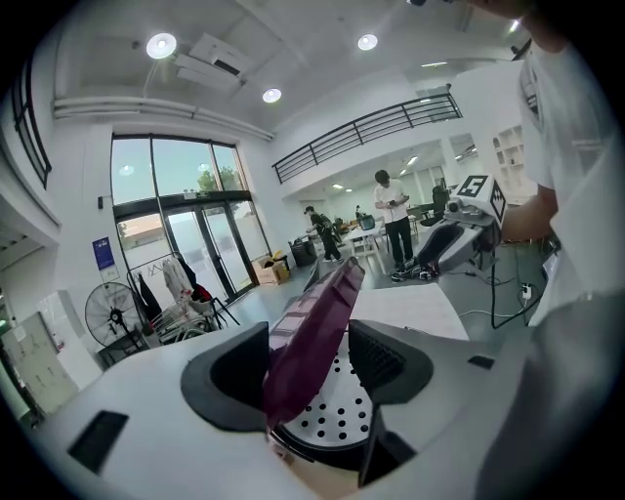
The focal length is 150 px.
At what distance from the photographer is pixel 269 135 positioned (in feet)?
14.572

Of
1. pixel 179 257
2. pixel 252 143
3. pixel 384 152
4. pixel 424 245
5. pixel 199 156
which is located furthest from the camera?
pixel 252 143

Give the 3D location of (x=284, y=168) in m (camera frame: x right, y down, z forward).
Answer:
(-0.851, -3.007, 4.910)

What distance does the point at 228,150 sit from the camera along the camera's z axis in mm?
3823

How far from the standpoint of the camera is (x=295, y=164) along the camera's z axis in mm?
4695

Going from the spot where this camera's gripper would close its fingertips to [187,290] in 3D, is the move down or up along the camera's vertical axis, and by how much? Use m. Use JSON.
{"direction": "down", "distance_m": 0.587}

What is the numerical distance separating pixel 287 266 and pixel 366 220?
2702 millimetres

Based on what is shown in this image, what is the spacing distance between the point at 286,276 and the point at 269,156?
4436mm

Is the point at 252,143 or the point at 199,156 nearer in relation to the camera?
the point at 199,156

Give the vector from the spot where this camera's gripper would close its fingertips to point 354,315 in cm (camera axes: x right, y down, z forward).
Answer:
(20.4, 24.1, 51.2)

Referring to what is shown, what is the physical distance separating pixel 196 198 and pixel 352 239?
3461mm

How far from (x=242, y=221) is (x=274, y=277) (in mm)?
1895

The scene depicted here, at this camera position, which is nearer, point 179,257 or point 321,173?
point 179,257

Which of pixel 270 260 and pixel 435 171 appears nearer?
pixel 270 260

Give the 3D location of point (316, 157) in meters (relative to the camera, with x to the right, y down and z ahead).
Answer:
(0.283, -3.038, 4.314)

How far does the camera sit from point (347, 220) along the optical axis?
7150mm

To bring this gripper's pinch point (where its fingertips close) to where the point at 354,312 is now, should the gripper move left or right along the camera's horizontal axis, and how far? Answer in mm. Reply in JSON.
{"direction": "right", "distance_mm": 208}

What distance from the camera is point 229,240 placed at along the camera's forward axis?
351.7cm

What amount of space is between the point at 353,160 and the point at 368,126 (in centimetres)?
117.2

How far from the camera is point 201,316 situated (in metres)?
2.094

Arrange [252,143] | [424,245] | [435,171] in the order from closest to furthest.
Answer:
[424,245], [252,143], [435,171]

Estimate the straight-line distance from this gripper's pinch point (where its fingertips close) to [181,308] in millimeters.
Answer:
2785

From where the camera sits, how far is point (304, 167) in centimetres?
461.0

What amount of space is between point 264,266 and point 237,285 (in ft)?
2.792

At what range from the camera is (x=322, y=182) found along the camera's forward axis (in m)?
4.830

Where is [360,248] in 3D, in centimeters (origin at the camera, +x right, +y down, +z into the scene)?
(164.0, -8.2, 444.3)

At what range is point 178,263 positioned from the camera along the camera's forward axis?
78.70 inches
